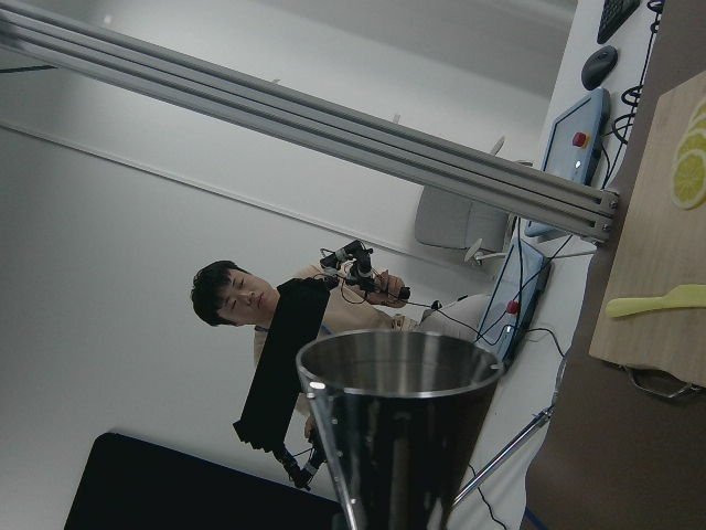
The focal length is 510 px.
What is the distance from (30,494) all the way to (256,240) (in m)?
1.632

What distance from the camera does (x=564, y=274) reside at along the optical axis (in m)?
1.013

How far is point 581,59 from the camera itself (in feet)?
4.229

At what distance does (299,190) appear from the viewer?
2.641m

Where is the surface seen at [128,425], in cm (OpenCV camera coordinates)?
(-109.2, 76.5, 248.7)

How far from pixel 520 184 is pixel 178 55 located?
1.535 ft

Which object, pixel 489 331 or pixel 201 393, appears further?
pixel 201 393

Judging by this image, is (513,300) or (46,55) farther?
(513,300)

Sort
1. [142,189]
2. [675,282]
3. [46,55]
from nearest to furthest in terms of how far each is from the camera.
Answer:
[675,282] → [46,55] → [142,189]

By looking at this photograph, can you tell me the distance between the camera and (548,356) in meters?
0.969

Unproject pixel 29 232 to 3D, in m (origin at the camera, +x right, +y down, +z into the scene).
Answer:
(-1.619, -0.177, 2.554)

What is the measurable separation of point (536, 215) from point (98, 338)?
2414 mm

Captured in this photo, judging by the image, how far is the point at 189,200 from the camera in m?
2.603

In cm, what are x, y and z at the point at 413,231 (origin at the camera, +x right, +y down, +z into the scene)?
(30.9, -19.0, 266.6)

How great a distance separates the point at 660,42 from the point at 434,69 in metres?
2.183

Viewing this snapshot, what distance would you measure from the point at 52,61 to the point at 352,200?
80.48 inches

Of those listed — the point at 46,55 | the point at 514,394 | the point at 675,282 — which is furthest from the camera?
the point at 514,394

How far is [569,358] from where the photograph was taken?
678 millimetres

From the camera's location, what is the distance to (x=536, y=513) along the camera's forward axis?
0.641 meters

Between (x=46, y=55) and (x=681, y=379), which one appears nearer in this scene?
(x=681, y=379)

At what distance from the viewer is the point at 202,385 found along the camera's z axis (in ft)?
8.267

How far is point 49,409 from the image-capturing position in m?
2.486

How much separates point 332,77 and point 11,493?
8.543 feet
